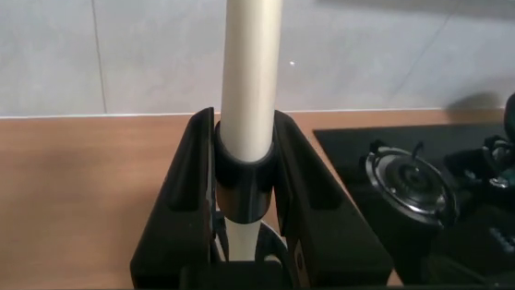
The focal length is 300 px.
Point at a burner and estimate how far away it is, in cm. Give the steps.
Position in the image: (421, 200)
Edges: (380, 146), (443, 224)
Apparent size = √((443 - 380)² + (224 - 146)²) = 100 px
Actual size ≈ 20.4 cm
Distance from the camera = focal length · actual size / apparent size = 300 · 20.4 / 100 = 61.2 cm
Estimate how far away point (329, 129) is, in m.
0.753
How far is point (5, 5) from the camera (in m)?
0.483
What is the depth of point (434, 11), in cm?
64.9
